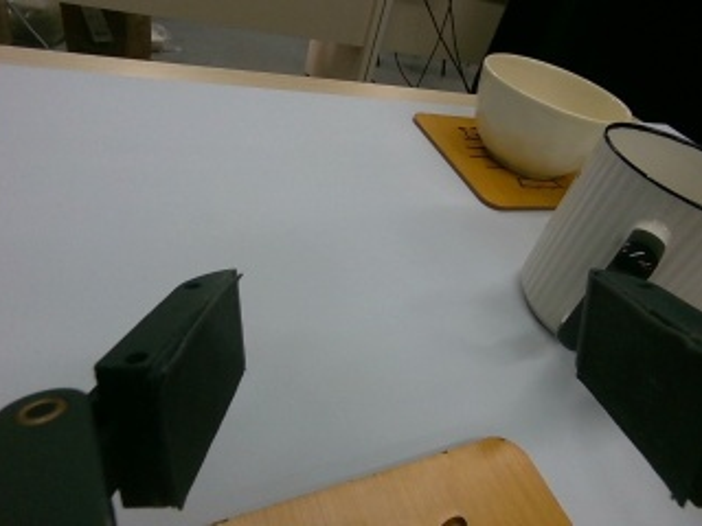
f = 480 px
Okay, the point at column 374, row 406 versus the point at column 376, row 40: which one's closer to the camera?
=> the point at column 374, row 406
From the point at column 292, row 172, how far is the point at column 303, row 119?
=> 3.2 in
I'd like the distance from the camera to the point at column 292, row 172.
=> 12.2 in
